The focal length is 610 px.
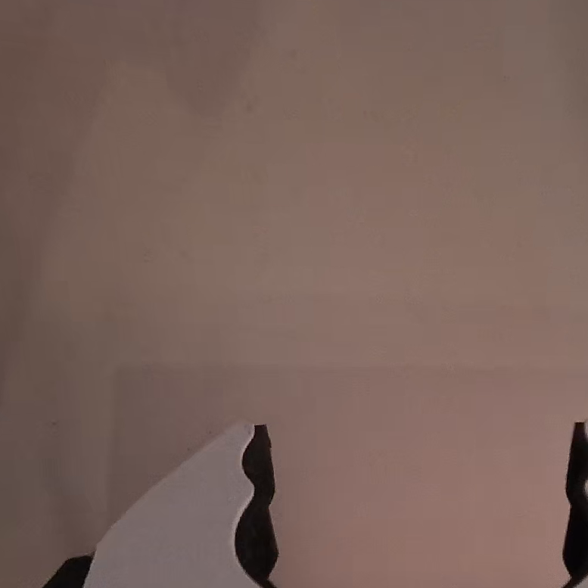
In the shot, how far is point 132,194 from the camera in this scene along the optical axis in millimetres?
318

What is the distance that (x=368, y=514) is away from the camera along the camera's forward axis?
0.932 ft

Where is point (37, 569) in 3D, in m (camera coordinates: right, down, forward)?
(-0.104, 0.116, 0.259)

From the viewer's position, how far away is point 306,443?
29.2 centimetres

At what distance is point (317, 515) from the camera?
0.921 feet

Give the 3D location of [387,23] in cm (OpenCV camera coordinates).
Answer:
(5.6, -13.6, 37.1)

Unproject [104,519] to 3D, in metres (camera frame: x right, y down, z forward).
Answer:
(-0.080, 0.099, 0.269)

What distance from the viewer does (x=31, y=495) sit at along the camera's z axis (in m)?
0.269

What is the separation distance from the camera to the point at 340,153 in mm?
343

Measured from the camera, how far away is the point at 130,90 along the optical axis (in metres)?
0.334

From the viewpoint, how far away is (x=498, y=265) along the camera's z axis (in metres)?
0.339

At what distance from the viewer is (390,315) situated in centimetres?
31.9
